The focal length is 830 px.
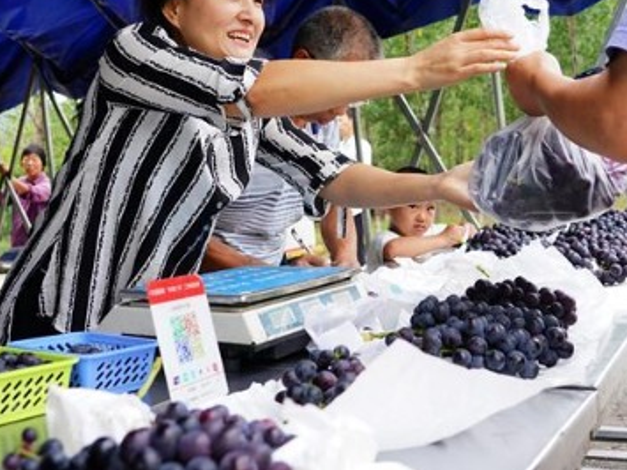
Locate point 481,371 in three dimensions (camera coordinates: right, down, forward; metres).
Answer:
(0.24, 0.19, 1.19)

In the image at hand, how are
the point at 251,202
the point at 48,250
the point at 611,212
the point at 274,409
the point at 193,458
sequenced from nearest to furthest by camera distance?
the point at 193,458 → the point at 274,409 → the point at 48,250 → the point at 251,202 → the point at 611,212

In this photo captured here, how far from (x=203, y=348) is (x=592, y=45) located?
1285 cm

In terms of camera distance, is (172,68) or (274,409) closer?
(274,409)

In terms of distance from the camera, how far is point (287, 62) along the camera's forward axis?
1.67 m

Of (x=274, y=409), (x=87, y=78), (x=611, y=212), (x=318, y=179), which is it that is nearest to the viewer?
(x=274, y=409)

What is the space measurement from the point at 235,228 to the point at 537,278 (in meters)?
1.48

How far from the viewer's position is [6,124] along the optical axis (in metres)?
24.5

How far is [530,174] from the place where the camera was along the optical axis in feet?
5.93

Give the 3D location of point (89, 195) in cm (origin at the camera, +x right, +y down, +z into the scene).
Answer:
(-51, -9, 188)

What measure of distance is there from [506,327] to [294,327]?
1.31 feet

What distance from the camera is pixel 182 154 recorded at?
185 cm

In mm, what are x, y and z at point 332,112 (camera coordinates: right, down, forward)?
(74, -467, 3136)

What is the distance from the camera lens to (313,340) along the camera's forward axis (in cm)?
157

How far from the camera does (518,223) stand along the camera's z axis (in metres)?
1.92

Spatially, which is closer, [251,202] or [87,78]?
[251,202]

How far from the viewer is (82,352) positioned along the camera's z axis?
4.30 ft

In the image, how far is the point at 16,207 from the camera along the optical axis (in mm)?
7660

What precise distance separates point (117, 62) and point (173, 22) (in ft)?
0.91

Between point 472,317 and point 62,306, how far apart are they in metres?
0.95

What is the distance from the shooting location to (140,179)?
6.09 ft

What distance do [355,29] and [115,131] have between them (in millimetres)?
1337
